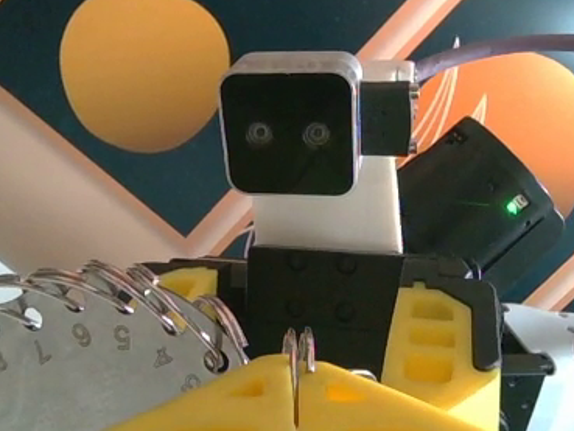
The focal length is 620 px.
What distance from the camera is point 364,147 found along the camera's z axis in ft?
0.63

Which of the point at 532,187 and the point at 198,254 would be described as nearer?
the point at 532,187

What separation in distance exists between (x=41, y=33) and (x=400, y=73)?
1.792 ft

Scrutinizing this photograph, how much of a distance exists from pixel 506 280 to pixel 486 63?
1.396 feet

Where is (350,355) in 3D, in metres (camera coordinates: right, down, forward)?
(0.020, 0.044, 0.200)

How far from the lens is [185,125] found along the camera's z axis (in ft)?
2.17

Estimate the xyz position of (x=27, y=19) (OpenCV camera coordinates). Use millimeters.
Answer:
(-269, -202, 618)

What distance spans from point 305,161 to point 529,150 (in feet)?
1.87

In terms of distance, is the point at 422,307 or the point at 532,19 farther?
the point at 532,19

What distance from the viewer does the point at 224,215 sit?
0.70 m

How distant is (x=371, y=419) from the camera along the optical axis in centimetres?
7.5

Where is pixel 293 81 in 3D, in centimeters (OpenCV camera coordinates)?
(0.2, -3.8, 17.3)

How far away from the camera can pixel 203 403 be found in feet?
0.26

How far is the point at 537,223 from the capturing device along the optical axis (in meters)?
0.27

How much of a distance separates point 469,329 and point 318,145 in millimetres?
66

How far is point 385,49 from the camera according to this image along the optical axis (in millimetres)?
640

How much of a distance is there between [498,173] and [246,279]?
11.9 centimetres

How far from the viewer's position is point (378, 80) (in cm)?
18.3

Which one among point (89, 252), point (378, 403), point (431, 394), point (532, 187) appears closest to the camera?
point (378, 403)

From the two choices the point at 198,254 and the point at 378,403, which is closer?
the point at 378,403

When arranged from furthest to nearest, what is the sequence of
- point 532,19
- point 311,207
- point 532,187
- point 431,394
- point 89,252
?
point 89,252 > point 532,19 > point 532,187 > point 311,207 > point 431,394

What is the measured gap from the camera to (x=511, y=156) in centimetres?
25.6

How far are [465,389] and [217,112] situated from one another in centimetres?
55.5
